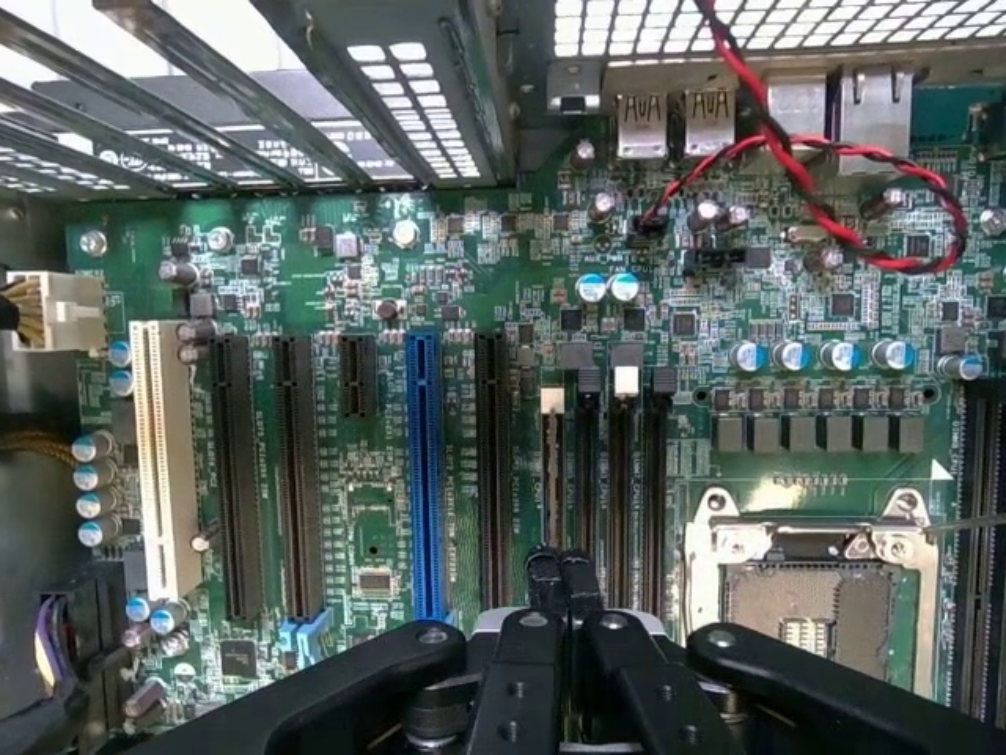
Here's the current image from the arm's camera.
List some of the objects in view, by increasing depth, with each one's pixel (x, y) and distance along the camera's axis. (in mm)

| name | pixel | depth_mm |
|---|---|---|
| cylindrical capacitor | [601, 208] | 171 |
| cylindrical capacitor | [885, 354] | 173 |
| cylindrical capacitor | [835, 356] | 173 |
| cylindrical capacitor | [794, 356] | 175 |
| cylindrical capacitor | [953, 367] | 175 |
| cylindrical capacitor | [745, 356] | 176 |
| cylindrical capacitor | [624, 288] | 176 |
| cylindrical capacitor | [591, 288] | 177 |
| black expansion slot | [491, 349] | 181 |
| cylindrical capacitor | [170, 271] | 182 |
| white PCI slot | [162, 383] | 182 |
| black expansion slot | [293, 356] | 184 |
| blue expansion slot | [423, 351] | 185 |
| black expansion slot | [978, 686] | 186 |
| cylindrical capacitor | [93, 475] | 192 |
| black expansion slot | [234, 434] | 192 |
| cylindrical capacitor | [95, 504] | 193 |
| cylindrical capacitor | [99, 444] | 194 |
| cylindrical capacitor | [168, 617] | 196 |
| cylindrical capacitor | [153, 691] | 204 |

